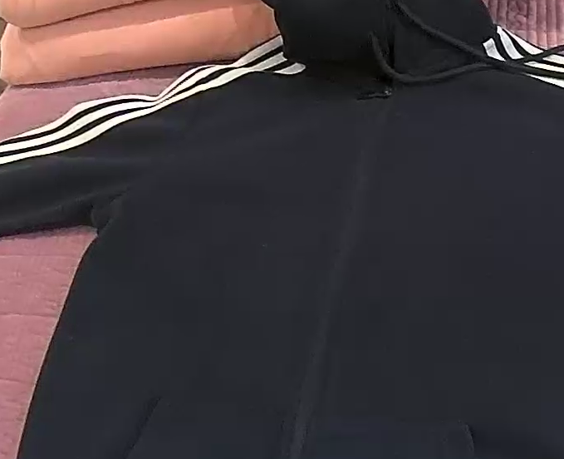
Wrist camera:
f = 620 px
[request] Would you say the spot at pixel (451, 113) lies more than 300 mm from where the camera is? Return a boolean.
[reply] true
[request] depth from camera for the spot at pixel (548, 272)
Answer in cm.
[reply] 43.6 cm, roughly.
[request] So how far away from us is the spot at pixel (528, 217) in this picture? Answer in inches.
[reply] Maybe 18.6 in.
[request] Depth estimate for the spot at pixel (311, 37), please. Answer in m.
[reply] Estimated at 0.607 m.
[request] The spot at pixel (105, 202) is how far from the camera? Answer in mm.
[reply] I'd say 623 mm.
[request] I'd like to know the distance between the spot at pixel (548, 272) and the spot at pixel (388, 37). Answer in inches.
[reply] Looks like 11.5 in.
